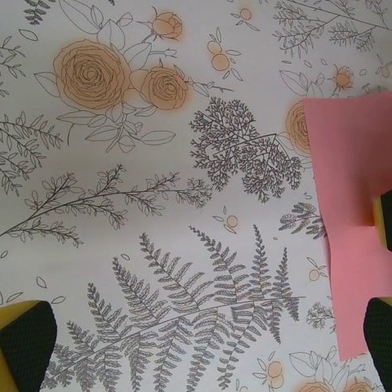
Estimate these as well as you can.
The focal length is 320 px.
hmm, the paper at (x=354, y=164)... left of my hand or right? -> right
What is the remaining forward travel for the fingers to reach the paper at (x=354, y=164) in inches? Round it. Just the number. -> 6
